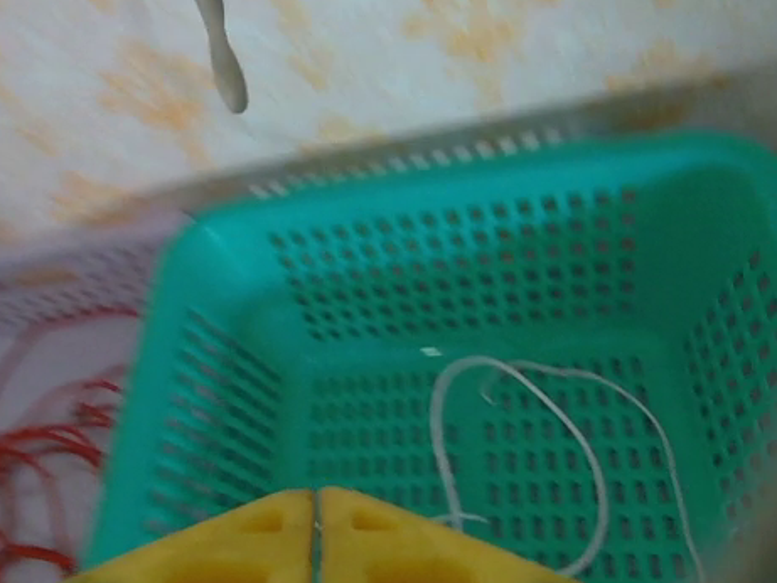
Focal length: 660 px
the teal basket near [661, 262] lateral side:
right
